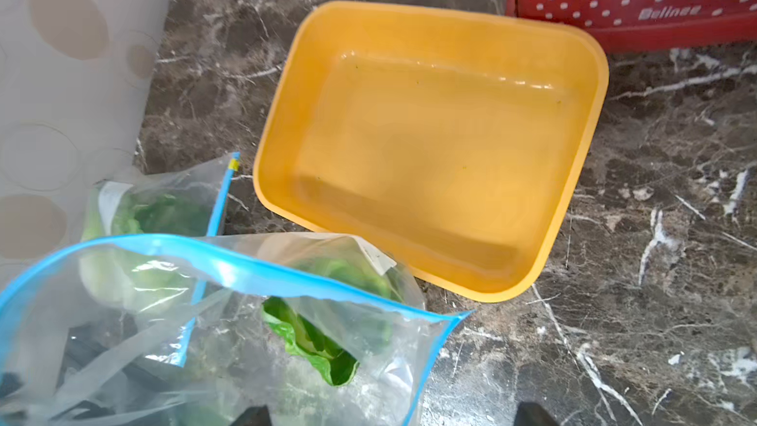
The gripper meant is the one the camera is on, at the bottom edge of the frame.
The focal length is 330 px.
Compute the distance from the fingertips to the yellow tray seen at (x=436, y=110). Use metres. 0.368
